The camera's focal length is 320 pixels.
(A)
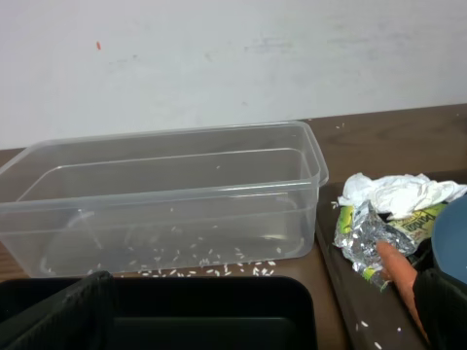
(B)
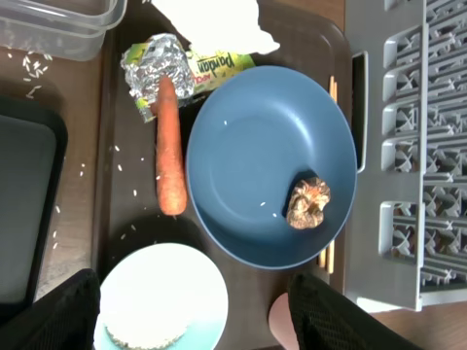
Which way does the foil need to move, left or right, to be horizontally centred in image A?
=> left
